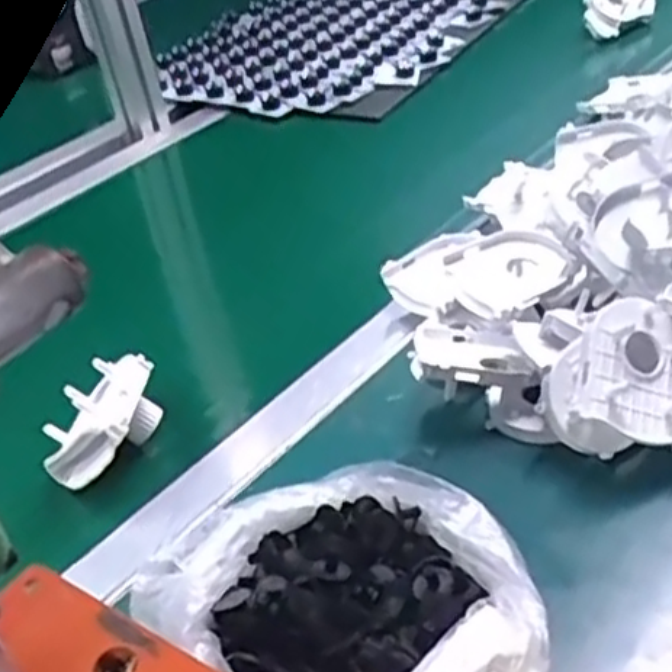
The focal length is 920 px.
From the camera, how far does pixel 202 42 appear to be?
1127mm

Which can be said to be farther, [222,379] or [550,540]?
[222,379]

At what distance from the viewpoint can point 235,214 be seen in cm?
103.7

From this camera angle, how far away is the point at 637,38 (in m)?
1.026

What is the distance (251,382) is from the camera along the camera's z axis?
44.86 inches

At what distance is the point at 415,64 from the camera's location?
3.274ft

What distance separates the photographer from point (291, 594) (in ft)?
1.423

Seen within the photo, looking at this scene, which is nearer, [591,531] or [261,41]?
[591,531]

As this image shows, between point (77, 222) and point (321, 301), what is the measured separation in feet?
0.922

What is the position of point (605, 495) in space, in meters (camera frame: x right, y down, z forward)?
(0.146, 0.087, 0.493)

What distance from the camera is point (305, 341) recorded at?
3.622 ft

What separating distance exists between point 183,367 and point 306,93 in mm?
366

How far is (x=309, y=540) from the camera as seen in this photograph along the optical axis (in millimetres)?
474

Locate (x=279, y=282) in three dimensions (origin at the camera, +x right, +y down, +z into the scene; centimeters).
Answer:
(-6.5, -6.2, 107.2)

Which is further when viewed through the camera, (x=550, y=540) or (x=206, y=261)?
(x=206, y=261)

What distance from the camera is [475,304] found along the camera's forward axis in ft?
1.957

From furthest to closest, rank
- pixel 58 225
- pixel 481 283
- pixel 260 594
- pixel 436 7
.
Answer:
pixel 436 7 → pixel 58 225 → pixel 481 283 → pixel 260 594

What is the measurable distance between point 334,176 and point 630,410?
0.553 meters

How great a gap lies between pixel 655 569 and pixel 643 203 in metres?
0.251

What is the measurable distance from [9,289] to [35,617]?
158 mm

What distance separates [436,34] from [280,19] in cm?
20.7

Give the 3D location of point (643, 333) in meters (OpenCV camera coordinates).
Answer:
(0.171, -0.002, 0.504)

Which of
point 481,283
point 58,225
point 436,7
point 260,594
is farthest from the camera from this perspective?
point 436,7
